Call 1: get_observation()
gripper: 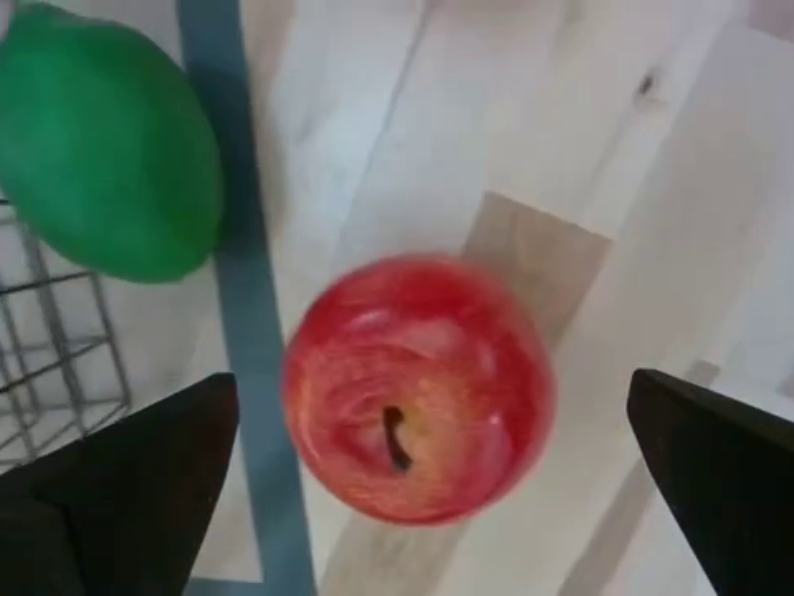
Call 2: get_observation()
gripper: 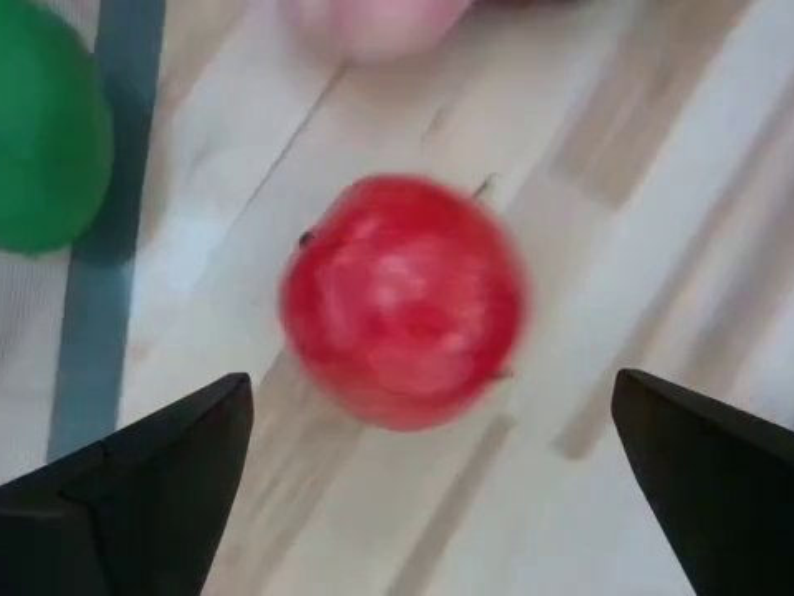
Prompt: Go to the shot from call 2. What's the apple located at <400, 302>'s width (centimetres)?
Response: 6.8 centimetres

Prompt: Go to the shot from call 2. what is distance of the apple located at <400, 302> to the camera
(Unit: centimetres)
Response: 14.2 centimetres

